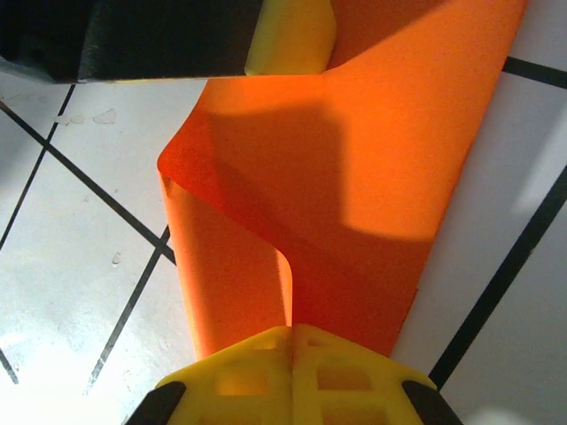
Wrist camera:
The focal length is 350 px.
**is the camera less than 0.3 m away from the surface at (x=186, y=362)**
Yep

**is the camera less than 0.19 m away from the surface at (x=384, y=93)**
Yep

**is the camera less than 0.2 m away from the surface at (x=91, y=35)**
Yep

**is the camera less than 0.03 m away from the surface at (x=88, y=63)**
Nope

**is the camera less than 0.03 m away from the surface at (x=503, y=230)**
Nope

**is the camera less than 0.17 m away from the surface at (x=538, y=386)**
Yep

